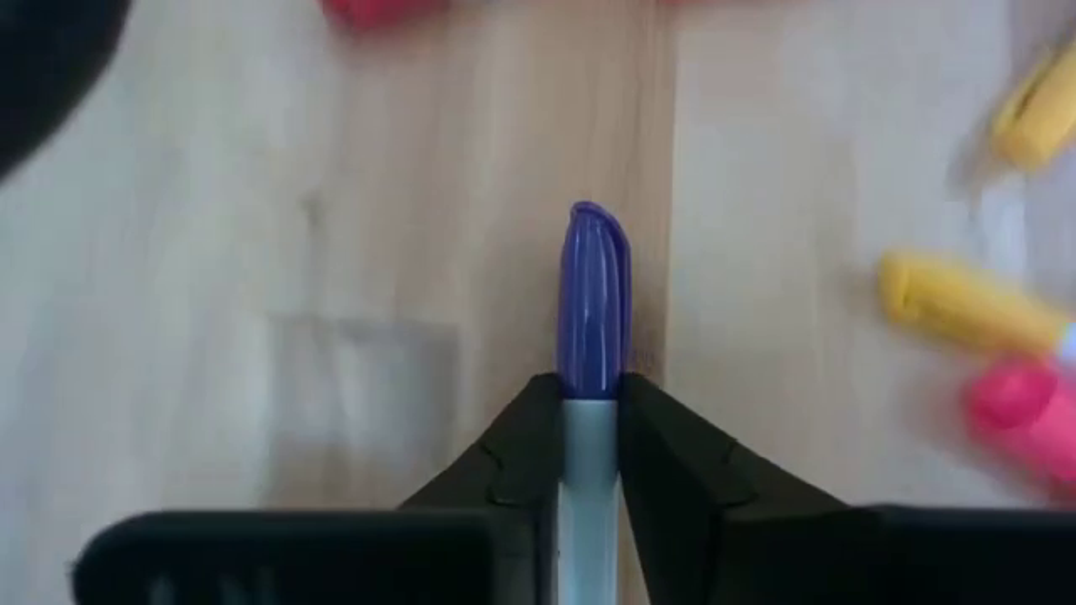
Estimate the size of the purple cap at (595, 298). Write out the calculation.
True size ≈ 3.4 cm
Edges: (590, 397), (600, 207)
Size in the image = √((600 - 590)² + (397 - 207)²) = 190 px
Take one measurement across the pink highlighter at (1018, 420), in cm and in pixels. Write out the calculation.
True size ≈ 2.1 cm
Edges: (1018, 360), (1018, 459)
Size in the image = 459 - 360 = 99 px
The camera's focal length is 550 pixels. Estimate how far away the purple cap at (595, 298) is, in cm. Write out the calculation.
Depth = focal length · true size / size in the image = 550 · 3.4 / 190 = 9.8 cm
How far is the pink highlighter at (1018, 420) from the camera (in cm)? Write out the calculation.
Depth = focal length · true size / size in the image = 550 · 2.1 / 99 = 11.7 cm
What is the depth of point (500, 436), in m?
0.077
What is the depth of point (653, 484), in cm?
8.0
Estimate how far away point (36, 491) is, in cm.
10.4
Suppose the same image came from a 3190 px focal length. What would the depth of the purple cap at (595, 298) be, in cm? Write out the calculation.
Depth = focal length · true size / size in the image = 3190 · 3.4 / 190 = 57.1 cm
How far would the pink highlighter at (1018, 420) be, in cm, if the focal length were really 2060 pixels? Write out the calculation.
Depth = focal length · true size / size in the image = 2060 · 2.1 / 99 = 43.7 cm
